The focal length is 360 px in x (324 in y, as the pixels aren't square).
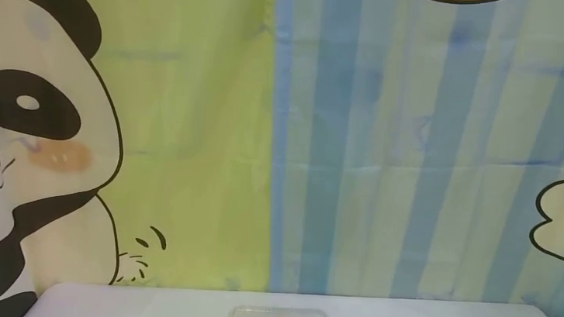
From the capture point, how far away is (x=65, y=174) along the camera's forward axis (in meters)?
0.622

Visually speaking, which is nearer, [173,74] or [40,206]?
[173,74]

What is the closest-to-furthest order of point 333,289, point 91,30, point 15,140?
point 91,30 → point 15,140 → point 333,289

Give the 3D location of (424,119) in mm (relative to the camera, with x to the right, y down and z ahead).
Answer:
(220, -66, 568)

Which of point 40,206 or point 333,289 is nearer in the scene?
point 40,206

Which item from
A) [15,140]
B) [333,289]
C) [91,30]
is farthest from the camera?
[333,289]

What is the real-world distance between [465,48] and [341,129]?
0.213 m

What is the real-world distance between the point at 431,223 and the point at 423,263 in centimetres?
10.6

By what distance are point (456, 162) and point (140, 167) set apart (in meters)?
0.528

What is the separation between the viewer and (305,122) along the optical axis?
564mm

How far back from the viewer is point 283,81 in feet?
1.772

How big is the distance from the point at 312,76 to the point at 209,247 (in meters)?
0.400

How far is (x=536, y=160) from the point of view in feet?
2.024

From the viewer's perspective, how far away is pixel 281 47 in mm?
521

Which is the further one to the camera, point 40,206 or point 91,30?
point 40,206

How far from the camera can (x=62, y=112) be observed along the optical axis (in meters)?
0.587

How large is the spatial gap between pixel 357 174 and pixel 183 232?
0.341 metres

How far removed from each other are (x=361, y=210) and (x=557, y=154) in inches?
13.39

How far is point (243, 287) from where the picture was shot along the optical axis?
734 millimetres

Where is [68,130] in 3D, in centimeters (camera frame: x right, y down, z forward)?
(-35.0, -5.1, 59.7)

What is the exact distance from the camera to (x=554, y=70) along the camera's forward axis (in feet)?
1.825

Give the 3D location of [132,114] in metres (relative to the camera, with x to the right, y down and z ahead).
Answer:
(-0.234, -0.075, 0.572)

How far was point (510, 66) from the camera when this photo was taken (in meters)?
0.560
